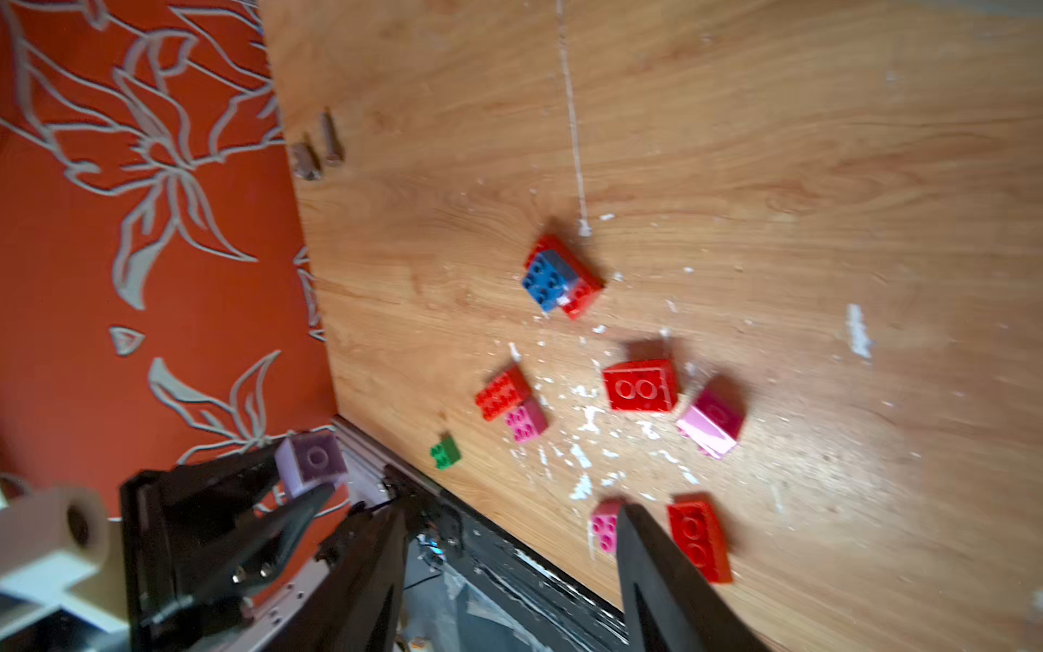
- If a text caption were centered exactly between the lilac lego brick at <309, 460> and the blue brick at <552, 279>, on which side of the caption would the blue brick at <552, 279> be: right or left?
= right
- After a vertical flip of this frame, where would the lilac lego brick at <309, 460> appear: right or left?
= left
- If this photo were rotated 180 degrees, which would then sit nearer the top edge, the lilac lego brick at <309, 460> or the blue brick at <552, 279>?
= the lilac lego brick
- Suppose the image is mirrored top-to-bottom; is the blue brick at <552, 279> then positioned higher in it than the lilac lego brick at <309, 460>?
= no
